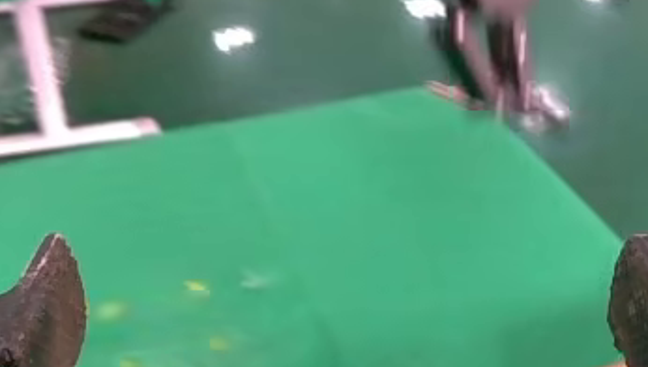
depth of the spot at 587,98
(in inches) From where the picture was taken, the spot at 587,98 is about 85.9 inches away.
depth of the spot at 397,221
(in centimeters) The distance from the camera to the spot at 397,221 is 70.8 centimeters.
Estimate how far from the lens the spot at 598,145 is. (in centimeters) The spot at 598,145 has a depth from the camera of 200.8 centimeters.
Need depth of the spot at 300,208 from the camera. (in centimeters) The spot at 300,208 sits 71.9 centimeters from the camera.
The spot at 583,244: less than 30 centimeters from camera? No
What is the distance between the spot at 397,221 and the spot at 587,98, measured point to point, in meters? The Euclidean distance from the spot at 397,221 to the spot at 587,98 measures 1.622 meters.
